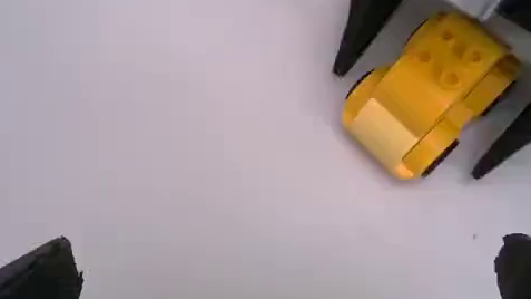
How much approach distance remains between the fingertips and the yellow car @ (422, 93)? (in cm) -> Roughly 11.9 cm.
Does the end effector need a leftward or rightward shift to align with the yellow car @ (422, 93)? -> Right, judging by the image.
